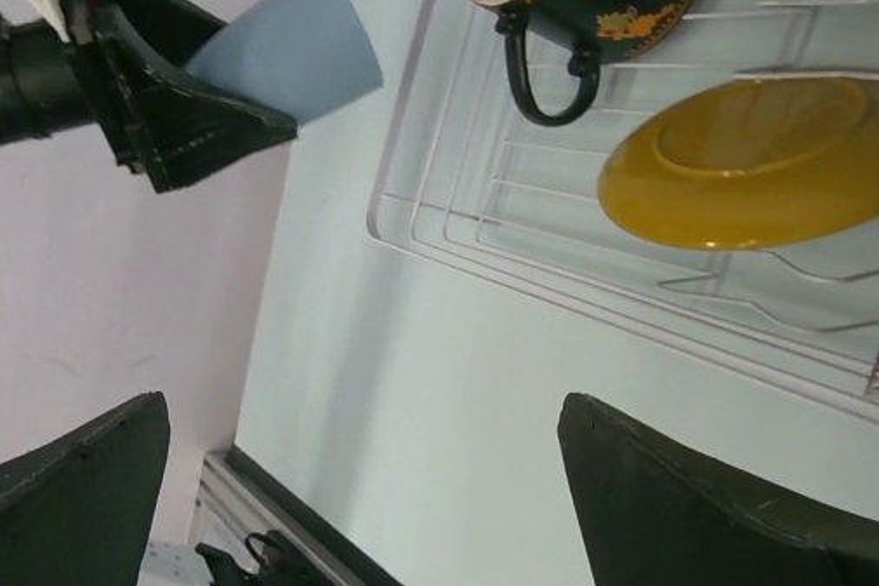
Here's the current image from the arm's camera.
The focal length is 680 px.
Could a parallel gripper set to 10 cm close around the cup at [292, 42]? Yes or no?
yes
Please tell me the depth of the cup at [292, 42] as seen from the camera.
36.9 cm
